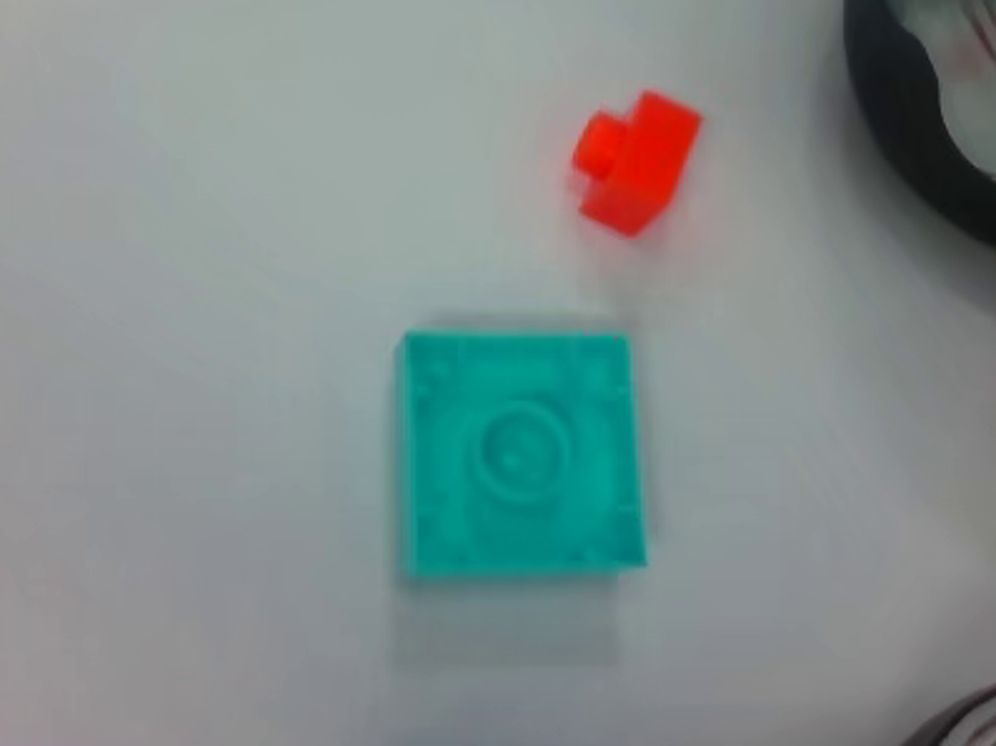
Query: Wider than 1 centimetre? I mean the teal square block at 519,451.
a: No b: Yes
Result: b
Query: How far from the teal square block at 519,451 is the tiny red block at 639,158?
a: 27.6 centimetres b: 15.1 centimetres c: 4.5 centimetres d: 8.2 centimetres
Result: c
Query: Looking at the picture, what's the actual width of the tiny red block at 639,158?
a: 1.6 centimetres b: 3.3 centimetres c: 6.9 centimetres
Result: a
